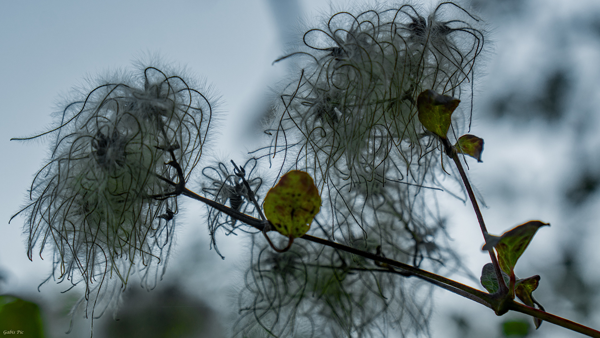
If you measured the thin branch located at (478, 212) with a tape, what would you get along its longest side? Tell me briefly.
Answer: 2.2 inches, roughly.
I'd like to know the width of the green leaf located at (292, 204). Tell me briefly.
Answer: Somewhere near 0.8 inches.
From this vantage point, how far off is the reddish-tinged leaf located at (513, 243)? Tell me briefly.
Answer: Looks like 5.4 inches.
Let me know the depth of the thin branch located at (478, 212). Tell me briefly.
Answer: About 5.7 inches from the camera.
